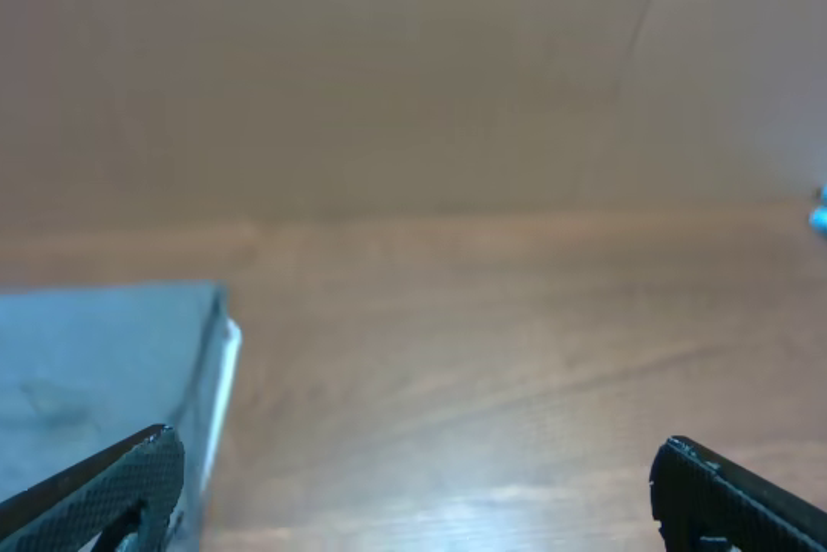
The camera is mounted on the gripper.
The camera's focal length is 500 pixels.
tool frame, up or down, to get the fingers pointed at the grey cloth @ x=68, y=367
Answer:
down
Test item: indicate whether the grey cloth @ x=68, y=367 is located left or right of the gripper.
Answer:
left
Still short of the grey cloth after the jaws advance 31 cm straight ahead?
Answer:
no
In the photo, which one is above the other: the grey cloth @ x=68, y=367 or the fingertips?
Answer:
the grey cloth @ x=68, y=367
